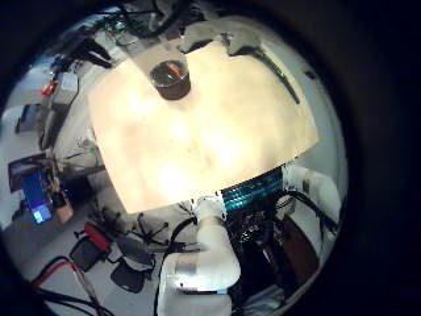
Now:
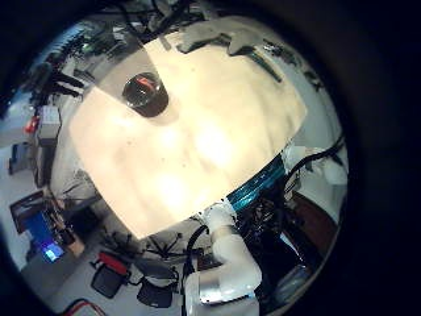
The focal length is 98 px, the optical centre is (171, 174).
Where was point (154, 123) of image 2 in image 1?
[171, 106]
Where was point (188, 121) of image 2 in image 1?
[203, 113]
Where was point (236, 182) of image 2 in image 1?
[233, 179]
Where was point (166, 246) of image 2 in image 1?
[151, 232]
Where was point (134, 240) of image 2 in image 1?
[122, 219]
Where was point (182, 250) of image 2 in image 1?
[165, 240]
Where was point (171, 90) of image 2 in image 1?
[195, 81]
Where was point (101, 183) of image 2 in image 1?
[107, 152]
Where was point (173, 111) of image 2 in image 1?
[191, 99]
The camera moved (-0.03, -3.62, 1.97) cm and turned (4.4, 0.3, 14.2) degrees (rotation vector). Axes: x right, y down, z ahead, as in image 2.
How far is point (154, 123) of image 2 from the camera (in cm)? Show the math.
Match in image 1: (171, 106)
Lens distortion: too large to triangulate
Depth ~ 30.4 cm
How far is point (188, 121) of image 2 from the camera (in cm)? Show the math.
Match in image 1: (203, 113)
Lens distortion: too large to triangulate
Depth ~ 28.7 cm
